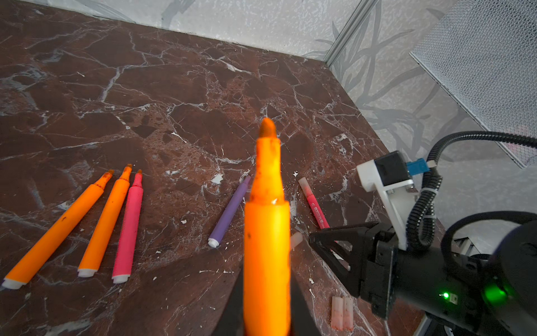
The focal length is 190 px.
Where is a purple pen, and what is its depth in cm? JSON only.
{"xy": [215, 238], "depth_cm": 24.3}
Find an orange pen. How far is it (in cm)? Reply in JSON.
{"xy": [94, 253], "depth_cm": 18.9}
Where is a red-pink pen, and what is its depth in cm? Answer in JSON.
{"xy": [312, 201], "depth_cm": 34.9}
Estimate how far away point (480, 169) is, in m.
0.503
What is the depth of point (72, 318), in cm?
17.2
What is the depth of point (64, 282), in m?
0.181
